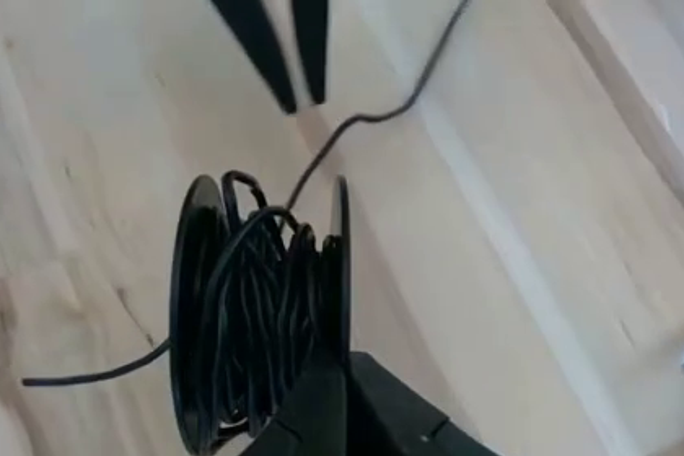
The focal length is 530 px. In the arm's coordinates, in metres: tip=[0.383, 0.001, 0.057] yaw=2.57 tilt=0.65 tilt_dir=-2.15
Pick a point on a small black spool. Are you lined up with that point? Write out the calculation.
Small black spool: pixel (256, 318)
Spot straight below the gripper: (326, 401)
Offset right in the image ≈ -0.019 m
Offset up in the image ≈ 0.014 m
Image right, in the arm's axes = (cos(yaw), sin(yaw)) = (cos(2.57), sin(2.57)) = (-0.841, 0.541)
Image up, in the arm's axes = (-sin(yaw), cos(yaw)) = (-0.541, -0.841)
Move = offset right * image right + offset up * image up = -0.019 * (-0.841, 0.541) + 0.014 * (-0.541, -0.841) = (0.008, -0.022) m
Goal = tip + move = (0.383, 0.001) + (0.008, -0.022) = (0.391, -0.021) m
Length of the move = sqrt(0.008^2 + (-0.022)^2) = 0.023 m
Lined up (within 0.02 m)? 0.023 >= 0.02, so no
